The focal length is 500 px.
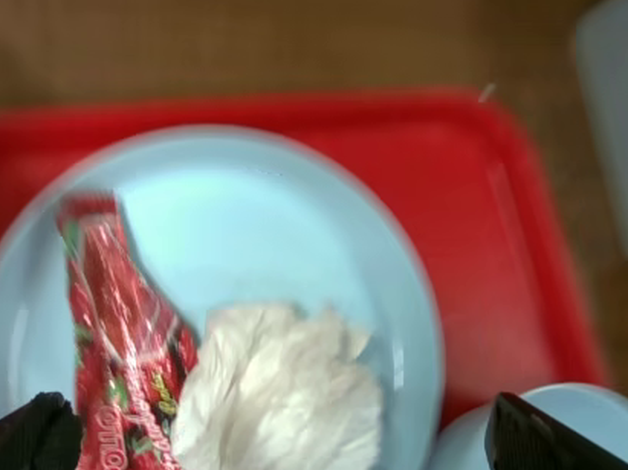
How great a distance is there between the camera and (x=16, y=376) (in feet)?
0.589

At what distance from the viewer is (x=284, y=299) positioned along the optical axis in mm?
225

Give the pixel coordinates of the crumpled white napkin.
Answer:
(280, 411)

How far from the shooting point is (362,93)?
27.1 centimetres

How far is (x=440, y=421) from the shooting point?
23.6 cm

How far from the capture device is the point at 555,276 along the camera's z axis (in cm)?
26.3

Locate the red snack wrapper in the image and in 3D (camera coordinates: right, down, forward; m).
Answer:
[118, 356], at (-0.078, 0.048, 0.191)

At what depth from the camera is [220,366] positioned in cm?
19.9

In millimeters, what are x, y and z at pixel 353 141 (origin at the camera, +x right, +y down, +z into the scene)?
(20, -48, 259)

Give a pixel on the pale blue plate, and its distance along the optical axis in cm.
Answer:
(254, 197), 22.7 cm

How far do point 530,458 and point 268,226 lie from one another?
0.164m

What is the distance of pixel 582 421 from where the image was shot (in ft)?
0.728

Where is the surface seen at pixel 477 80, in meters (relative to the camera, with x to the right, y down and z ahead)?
(0.096, -0.091, 0.300)

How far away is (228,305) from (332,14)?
0.173m

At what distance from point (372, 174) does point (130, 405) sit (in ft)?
0.515

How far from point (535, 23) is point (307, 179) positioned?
209 millimetres

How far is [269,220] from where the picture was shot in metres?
0.229

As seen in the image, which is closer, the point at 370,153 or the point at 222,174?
the point at 222,174

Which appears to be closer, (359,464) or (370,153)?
(359,464)

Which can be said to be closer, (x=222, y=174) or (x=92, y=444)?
(x=92, y=444)
